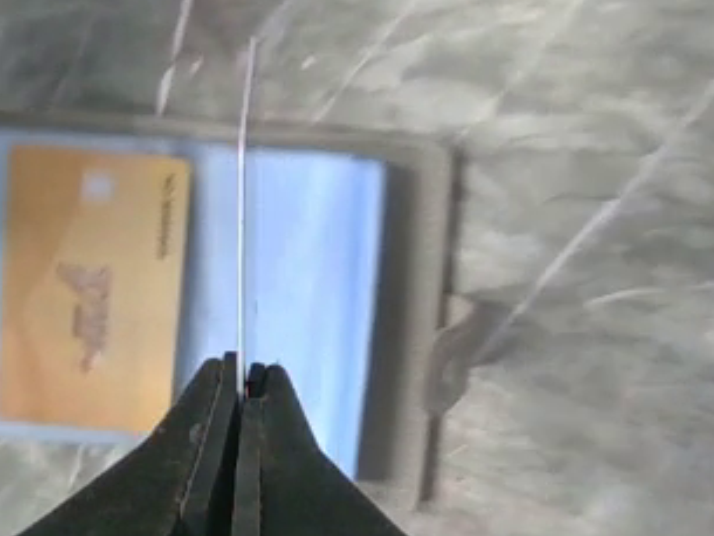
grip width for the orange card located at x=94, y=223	0.054 m.
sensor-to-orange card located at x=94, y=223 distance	0.304 m.
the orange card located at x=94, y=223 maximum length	0.084 m.
